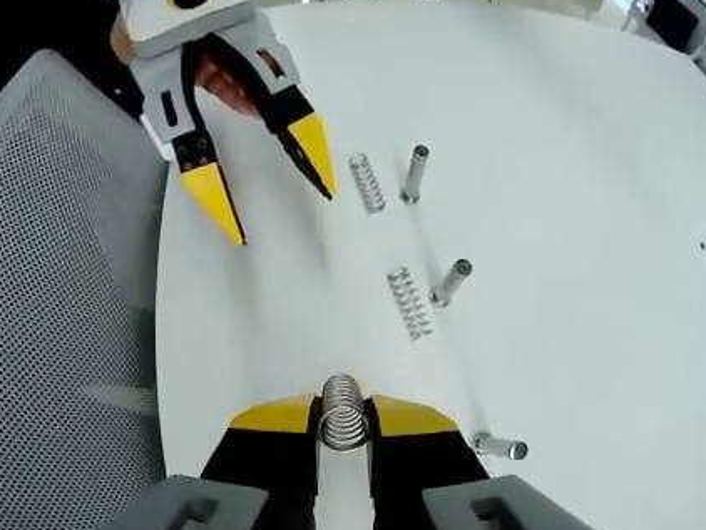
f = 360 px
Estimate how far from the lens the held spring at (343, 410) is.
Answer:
5 inches
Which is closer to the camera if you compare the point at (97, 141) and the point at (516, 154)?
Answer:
the point at (97, 141)
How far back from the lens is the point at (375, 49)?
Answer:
16 inches
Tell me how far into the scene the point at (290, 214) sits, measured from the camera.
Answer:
11 inches
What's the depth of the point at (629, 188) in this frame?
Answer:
13 inches
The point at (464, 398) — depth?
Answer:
9 inches
